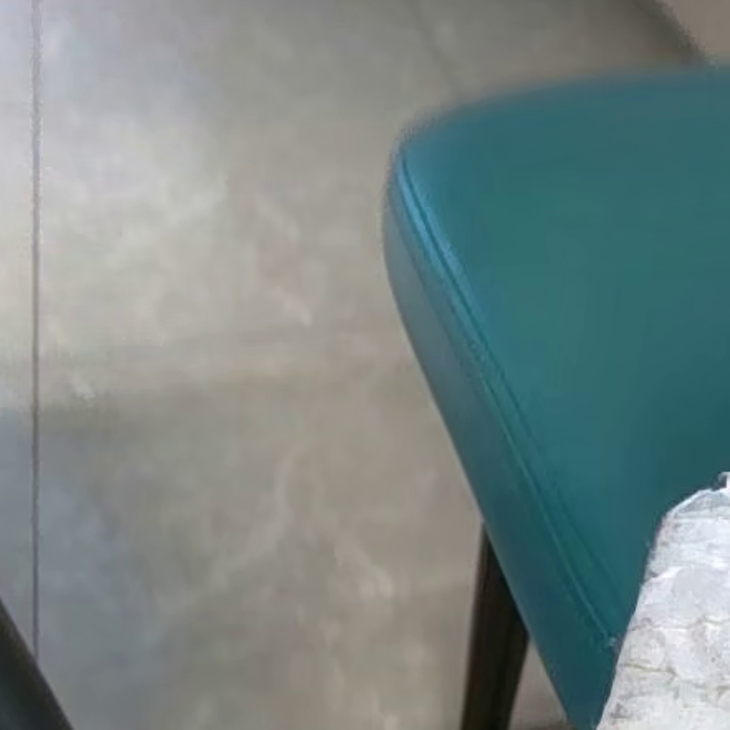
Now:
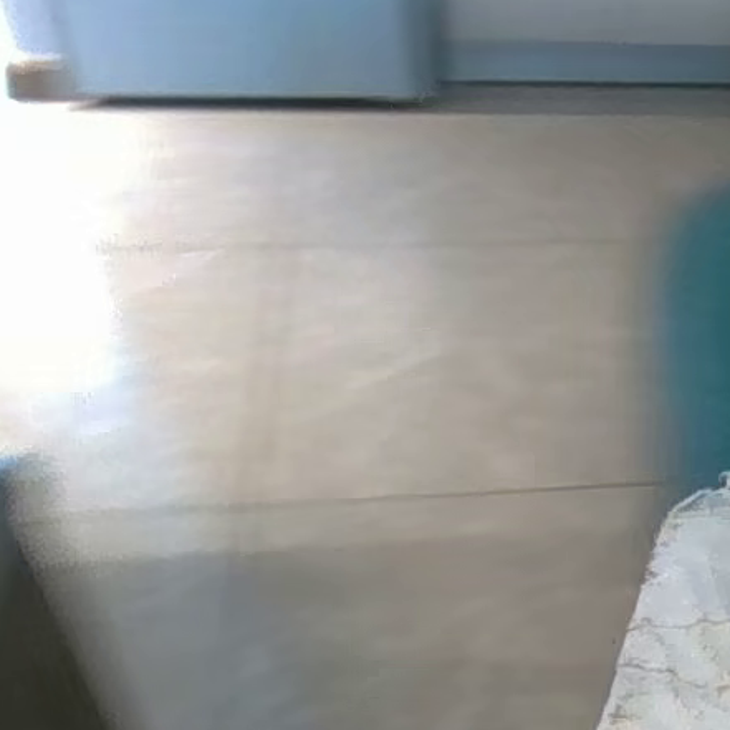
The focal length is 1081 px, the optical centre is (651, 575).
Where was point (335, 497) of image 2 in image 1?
[123, 348]
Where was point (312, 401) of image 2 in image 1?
[87, 260]
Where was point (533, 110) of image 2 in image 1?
out of view
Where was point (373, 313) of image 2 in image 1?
[140, 171]
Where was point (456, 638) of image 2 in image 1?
[258, 464]
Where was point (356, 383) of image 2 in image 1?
[131, 239]
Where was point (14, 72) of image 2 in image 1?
out of view
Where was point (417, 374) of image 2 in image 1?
[194, 227]
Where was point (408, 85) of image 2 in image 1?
out of view
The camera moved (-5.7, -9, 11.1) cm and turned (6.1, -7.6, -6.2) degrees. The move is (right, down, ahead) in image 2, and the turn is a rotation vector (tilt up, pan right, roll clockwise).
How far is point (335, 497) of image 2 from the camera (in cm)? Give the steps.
Same point in image 1: (123, 348)
Lens distortion: small
Corrected for the turn = (123, 348) rotated by (-6.1, 7.6, 6.2) degrees = (317, 430)
Shift in y = 430 - 497 = -67 px
Pixels from centre = 430 - 575 = -145 px
Depth = (focal length * move down - pixels from centre * move ahead) / shift = (1081 * (-9) - (-145) * 11.1) / (-67) = (-9729 - (-1609.5)) / (-67) = -8119.5 / (-67) = 121.2 cm
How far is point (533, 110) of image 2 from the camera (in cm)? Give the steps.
Same point in image 1: out of view, so can't triangulate
Depth by eye: about 209.1 cm
